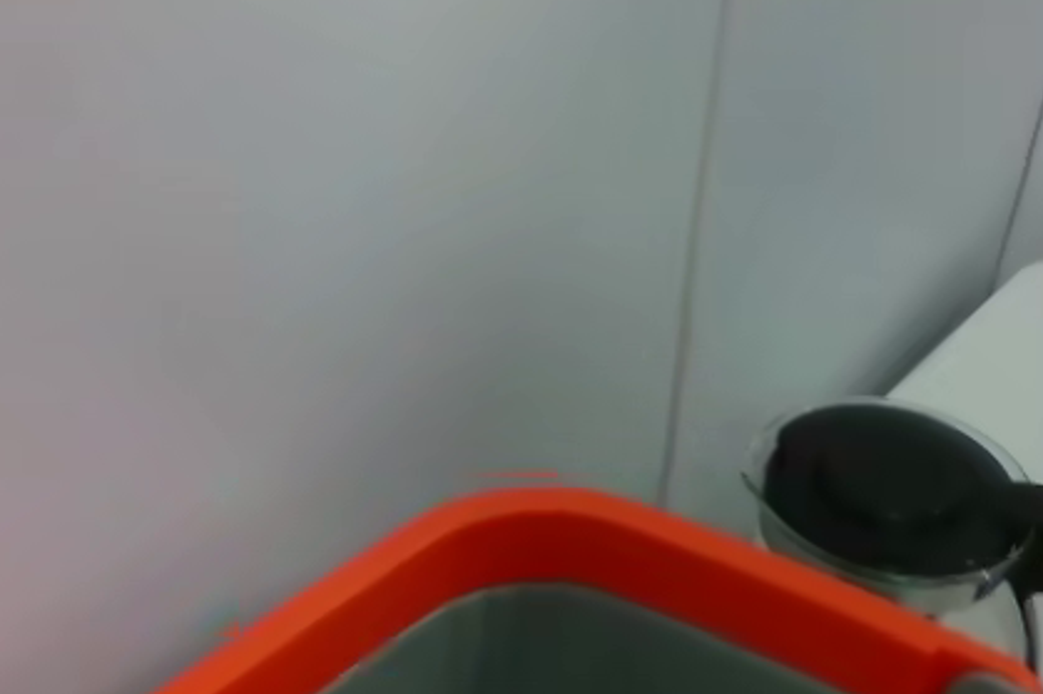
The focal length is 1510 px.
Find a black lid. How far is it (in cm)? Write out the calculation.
Location: (882, 486)
Endpoints: (768, 464), (1000, 510)
Span in the image = sqrt((1000 - 768)^2 + (510 - 464)^2) = 237 px
Physical span ≈ 7.2 cm
Depth = focal length * physical span / span in the image = 1510 * 7.2 / 237 = 45.9 cm
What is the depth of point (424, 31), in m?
0.330
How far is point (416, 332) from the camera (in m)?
0.379
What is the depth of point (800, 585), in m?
0.336
